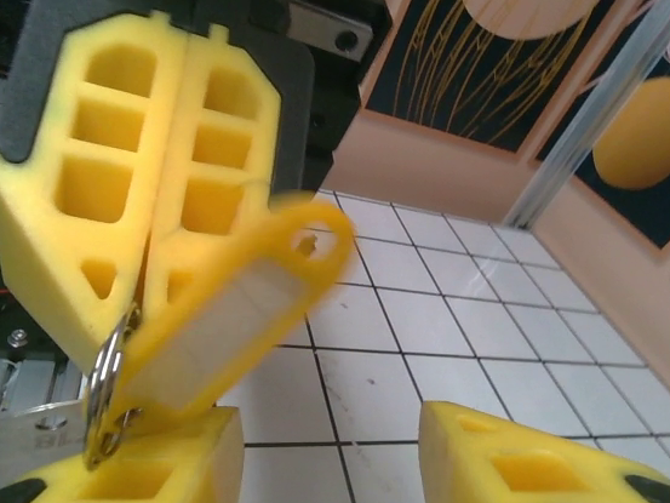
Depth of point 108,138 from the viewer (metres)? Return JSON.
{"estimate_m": 0.082}

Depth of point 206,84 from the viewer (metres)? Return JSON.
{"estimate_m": 0.088}

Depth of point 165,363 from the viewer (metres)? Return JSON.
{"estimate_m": 0.069}

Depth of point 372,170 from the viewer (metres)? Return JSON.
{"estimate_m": 0.797}

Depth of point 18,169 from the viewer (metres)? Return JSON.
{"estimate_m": 0.070}

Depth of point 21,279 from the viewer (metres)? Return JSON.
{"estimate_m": 0.080}

